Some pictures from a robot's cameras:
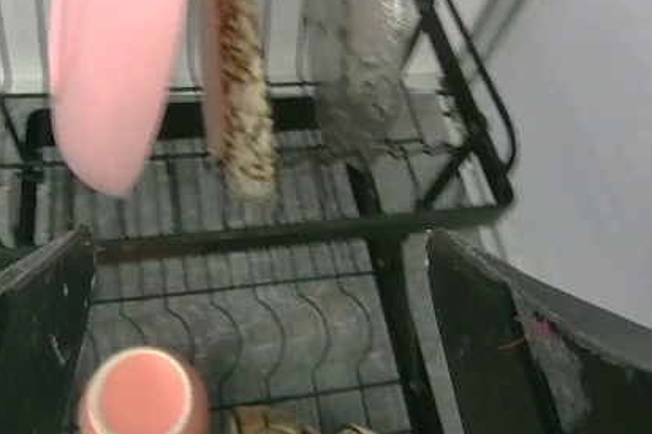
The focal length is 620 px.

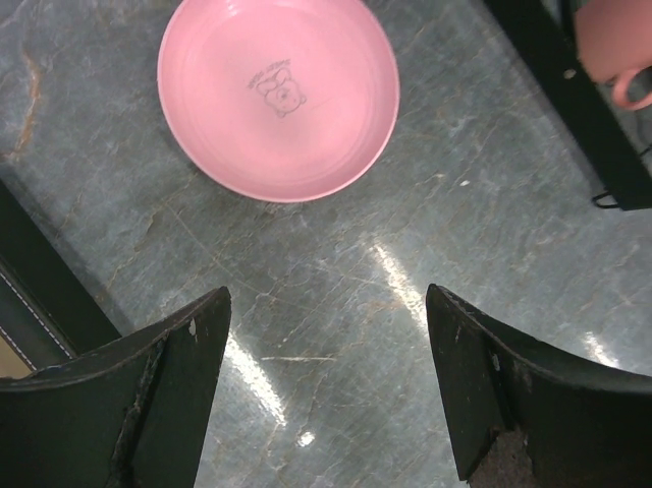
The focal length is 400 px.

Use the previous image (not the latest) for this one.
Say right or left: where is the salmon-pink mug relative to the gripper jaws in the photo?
left

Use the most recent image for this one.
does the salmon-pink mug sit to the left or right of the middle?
right

